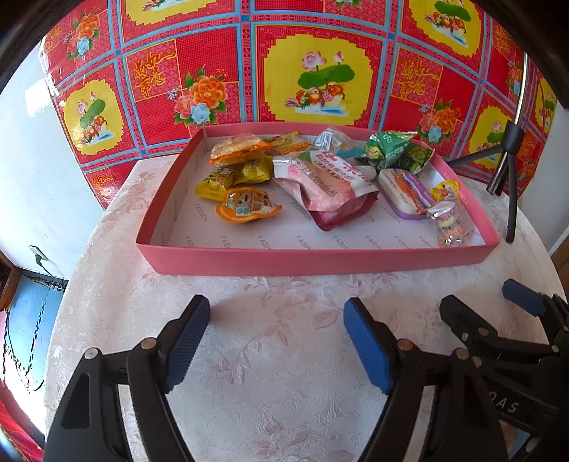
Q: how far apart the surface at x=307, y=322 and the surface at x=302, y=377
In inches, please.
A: Just about 1.3 inches.
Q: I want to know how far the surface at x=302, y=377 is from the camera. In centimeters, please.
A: Its depth is about 9.6 centimeters.
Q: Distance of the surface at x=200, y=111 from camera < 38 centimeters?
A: yes
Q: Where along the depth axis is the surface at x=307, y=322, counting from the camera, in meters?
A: The depth is 0.116 meters.
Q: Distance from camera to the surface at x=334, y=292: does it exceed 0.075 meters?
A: yes
